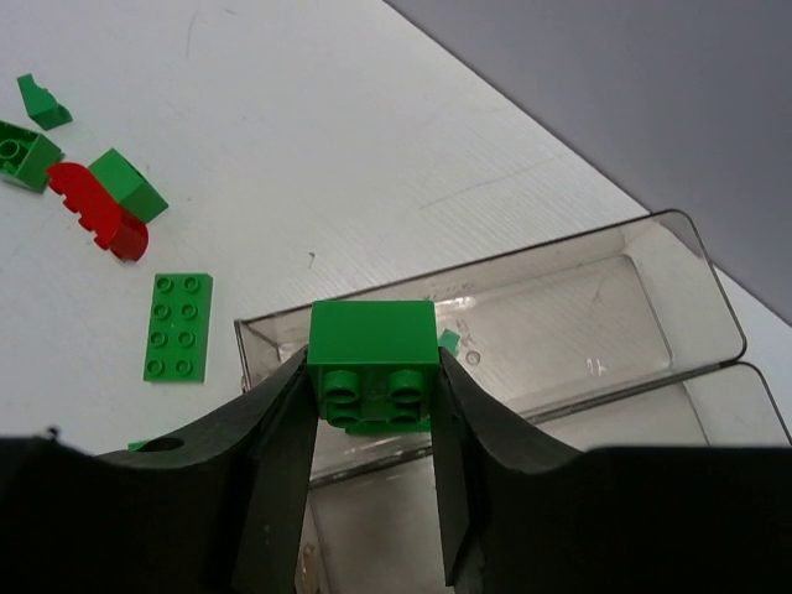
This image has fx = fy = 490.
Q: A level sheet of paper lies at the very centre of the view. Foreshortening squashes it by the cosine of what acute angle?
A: About 15°.
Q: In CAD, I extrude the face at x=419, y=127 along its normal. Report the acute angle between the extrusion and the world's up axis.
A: About 0°.
